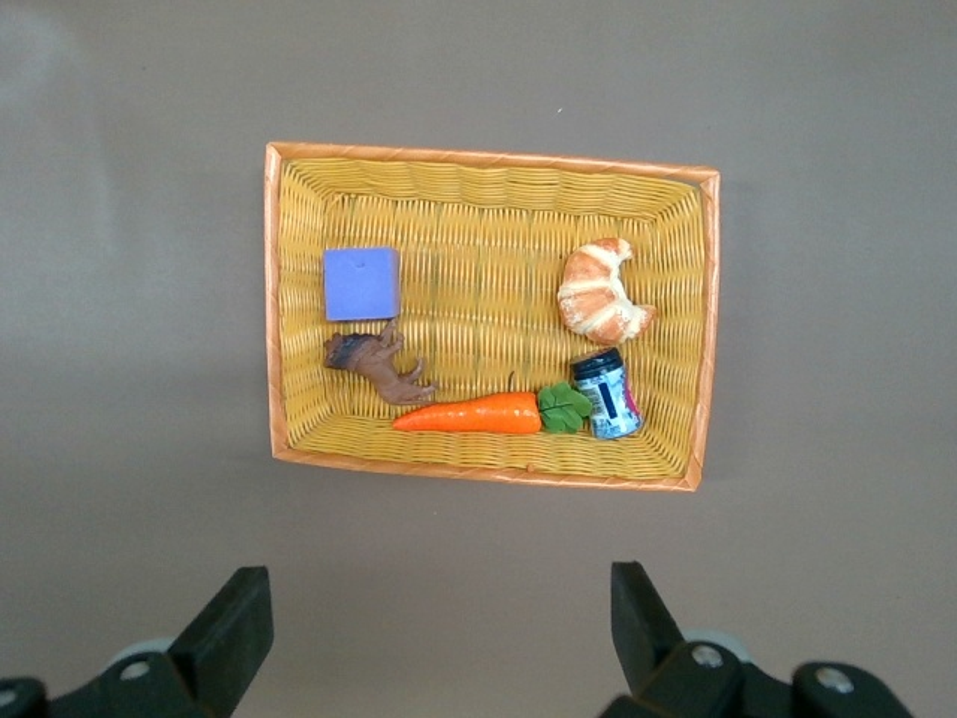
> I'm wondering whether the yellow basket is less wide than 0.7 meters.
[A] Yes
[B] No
A
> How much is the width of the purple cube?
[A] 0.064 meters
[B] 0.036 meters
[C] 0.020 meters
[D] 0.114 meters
A
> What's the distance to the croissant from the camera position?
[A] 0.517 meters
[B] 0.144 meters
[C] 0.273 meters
A
